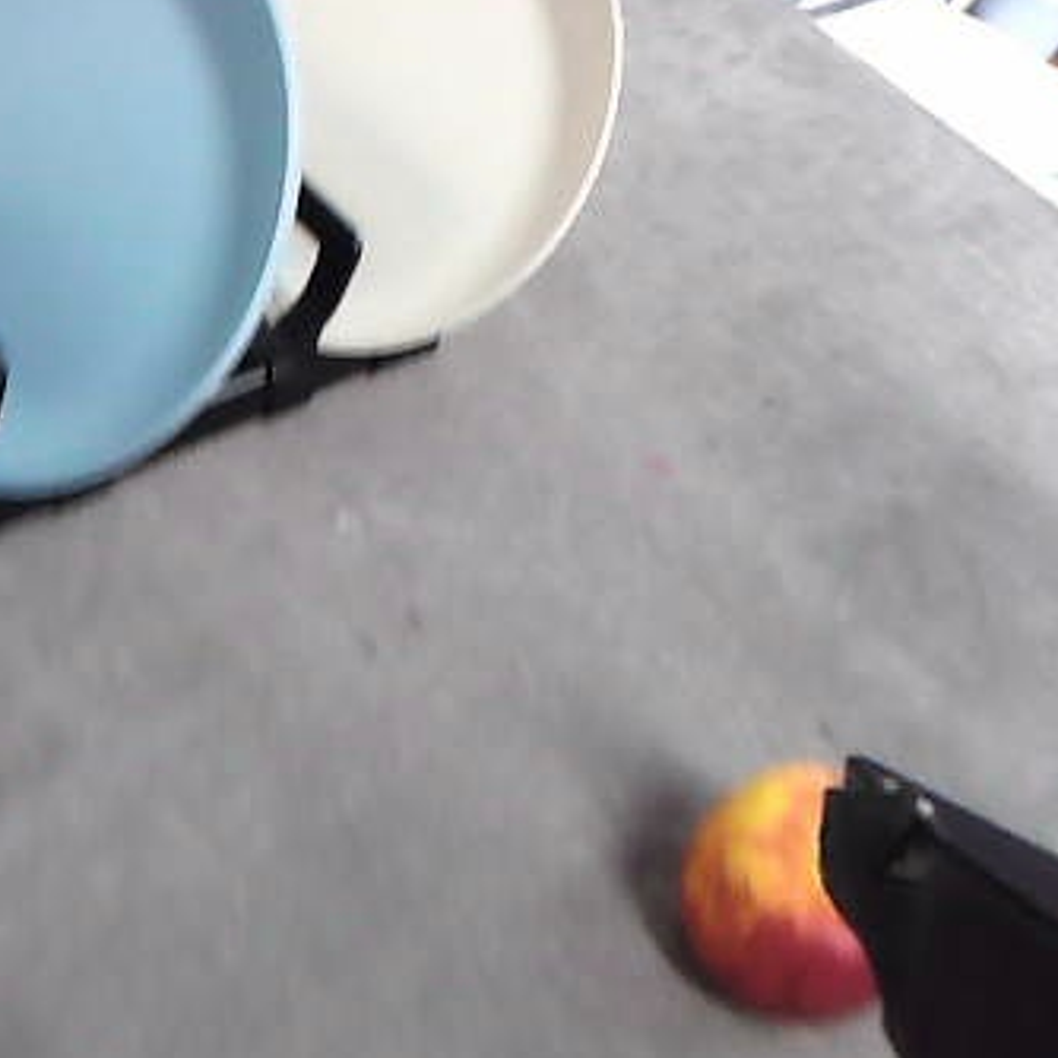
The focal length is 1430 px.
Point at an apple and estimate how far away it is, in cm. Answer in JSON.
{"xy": [774, 945], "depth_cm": 41.9}
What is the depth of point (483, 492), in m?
0.569
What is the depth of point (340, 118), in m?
0.572
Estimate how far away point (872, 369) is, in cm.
71.1
